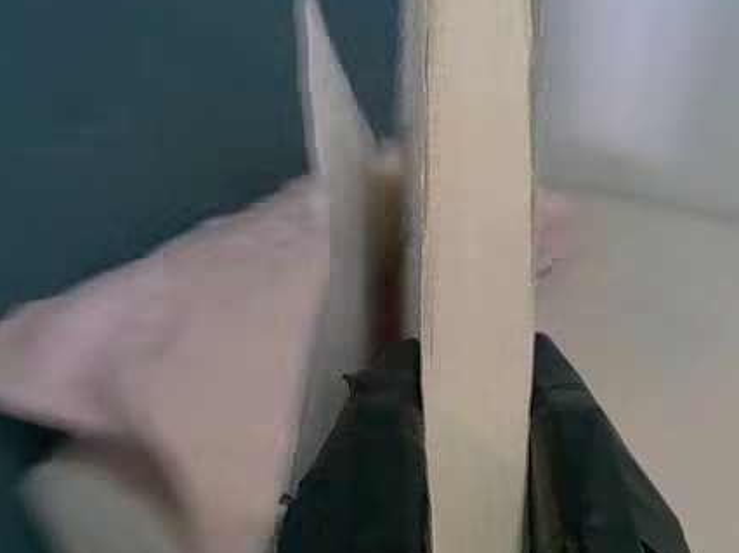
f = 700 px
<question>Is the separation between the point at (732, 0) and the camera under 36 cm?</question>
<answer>No.</answer>
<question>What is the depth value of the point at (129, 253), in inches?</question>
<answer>The point at (129, 253) sits about 31.2 in away.</answer>
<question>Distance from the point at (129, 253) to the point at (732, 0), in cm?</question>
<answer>Estimated: 79.8 cm.</answer>
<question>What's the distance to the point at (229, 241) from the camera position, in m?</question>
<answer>0.728 m.</answer>
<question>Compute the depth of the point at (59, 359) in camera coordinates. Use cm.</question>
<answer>The point at (59, 359) sits about 62.3 cm away.</answer>
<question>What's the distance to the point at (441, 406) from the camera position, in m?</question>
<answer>It's about 0.073 m away.</answer>
